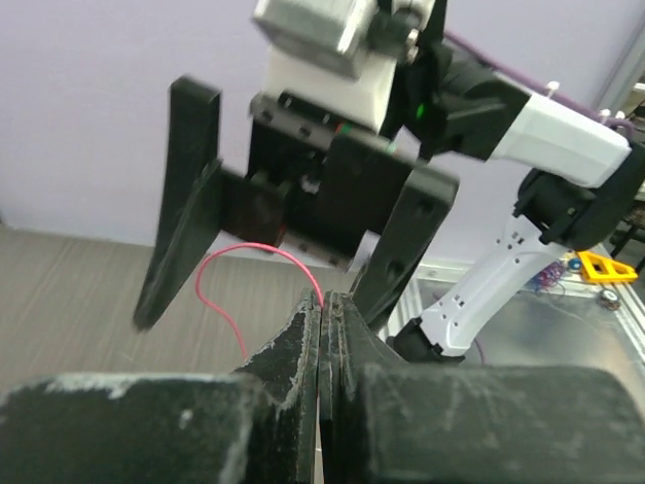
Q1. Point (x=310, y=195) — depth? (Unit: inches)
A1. approximately 9.6 in

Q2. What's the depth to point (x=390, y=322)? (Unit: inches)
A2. approximately 30.7 in

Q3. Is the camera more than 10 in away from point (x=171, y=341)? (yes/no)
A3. yes

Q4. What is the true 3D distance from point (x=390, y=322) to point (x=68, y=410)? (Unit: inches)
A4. approximately 30.4 in

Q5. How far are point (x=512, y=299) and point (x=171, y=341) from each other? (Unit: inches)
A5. approximately 25.2 in

